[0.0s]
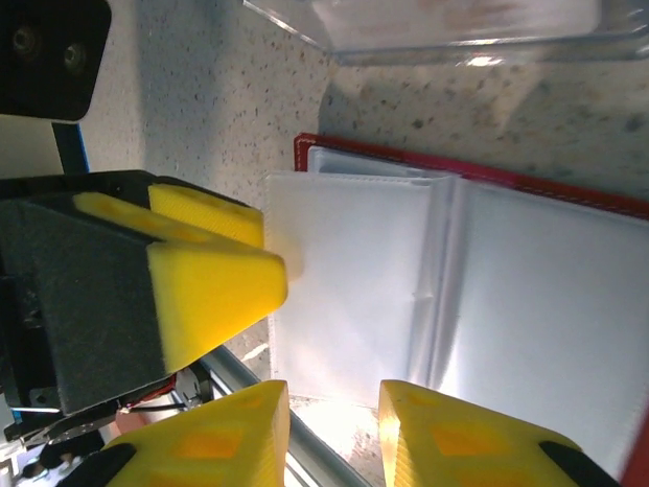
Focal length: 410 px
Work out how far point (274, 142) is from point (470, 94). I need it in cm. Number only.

11.0

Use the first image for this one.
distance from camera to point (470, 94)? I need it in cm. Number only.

12.3

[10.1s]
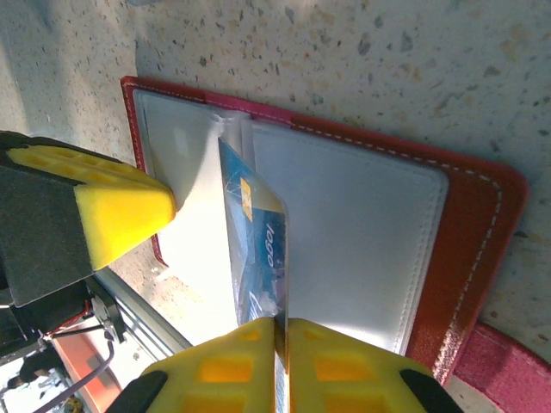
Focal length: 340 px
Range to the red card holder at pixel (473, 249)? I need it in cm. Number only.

7.5

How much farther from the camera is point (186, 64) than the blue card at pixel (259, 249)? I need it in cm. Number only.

2.3

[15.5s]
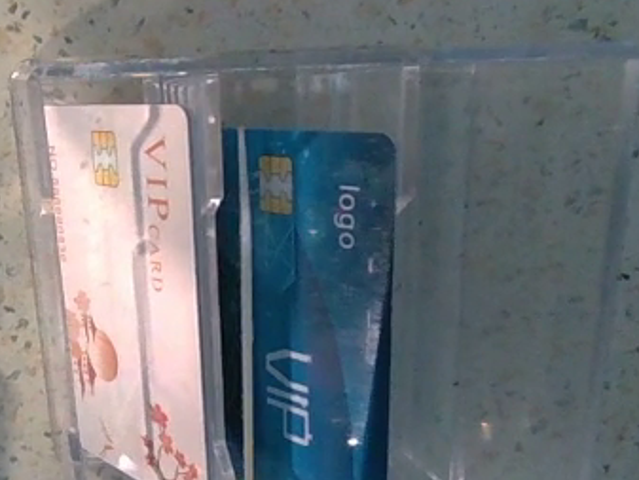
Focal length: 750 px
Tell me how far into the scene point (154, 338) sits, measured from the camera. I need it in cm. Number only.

14.7

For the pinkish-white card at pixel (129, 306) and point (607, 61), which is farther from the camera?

point (607, 61)

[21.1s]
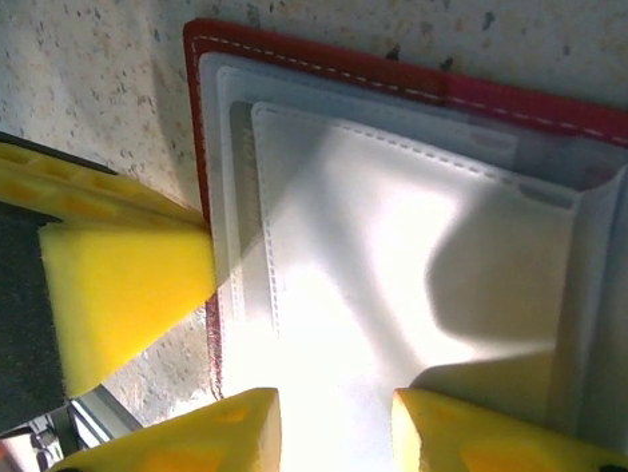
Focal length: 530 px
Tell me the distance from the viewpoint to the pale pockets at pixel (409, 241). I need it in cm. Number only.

8.3

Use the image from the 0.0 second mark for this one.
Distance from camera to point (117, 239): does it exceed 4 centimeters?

yes

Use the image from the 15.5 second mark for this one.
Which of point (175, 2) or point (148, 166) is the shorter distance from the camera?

point (148, 166)

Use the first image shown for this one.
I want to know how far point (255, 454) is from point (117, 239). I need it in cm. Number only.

6.3

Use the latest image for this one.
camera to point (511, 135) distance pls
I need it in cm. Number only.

6.6

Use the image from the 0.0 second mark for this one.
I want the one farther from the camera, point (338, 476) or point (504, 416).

point (338, 476)

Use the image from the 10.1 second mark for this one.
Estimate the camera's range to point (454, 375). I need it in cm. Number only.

9.1

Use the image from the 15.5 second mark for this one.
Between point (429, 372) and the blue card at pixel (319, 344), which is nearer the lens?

blue card at pixel (319, 344)

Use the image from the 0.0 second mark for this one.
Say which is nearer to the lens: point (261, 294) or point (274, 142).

point (261, 294)

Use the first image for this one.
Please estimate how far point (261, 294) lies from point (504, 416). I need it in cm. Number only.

6.9

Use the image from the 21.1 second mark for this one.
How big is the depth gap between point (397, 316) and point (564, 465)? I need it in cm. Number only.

2.8

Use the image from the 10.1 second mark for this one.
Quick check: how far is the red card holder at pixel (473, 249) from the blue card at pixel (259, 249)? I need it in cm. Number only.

5.6

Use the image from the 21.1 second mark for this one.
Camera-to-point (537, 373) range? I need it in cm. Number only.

7.6

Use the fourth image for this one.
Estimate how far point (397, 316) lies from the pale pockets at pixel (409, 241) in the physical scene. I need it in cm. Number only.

1.5

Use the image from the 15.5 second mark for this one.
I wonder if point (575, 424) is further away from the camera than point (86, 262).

yes

